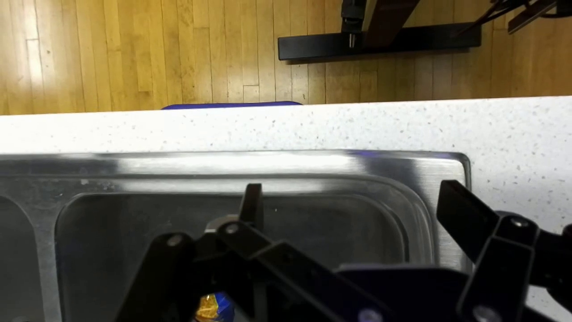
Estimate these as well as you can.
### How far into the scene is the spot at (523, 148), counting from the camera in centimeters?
roughly 25.9 cm

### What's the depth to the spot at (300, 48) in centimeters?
roughly 109.5 cm

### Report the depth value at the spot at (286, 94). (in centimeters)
roughly 116.3 cm

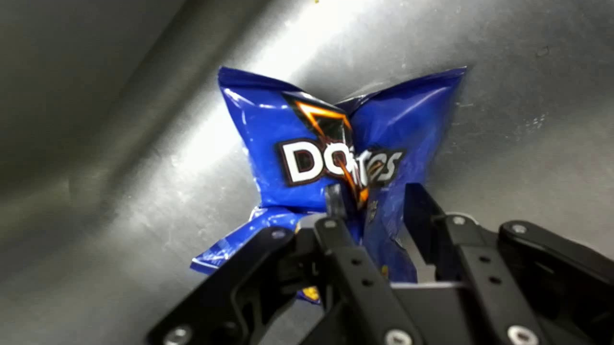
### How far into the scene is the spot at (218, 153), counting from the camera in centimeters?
roughly 23.3 cm

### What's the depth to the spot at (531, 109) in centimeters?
roughly 19.1 cm

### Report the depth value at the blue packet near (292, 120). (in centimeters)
roughly 16.2 cm

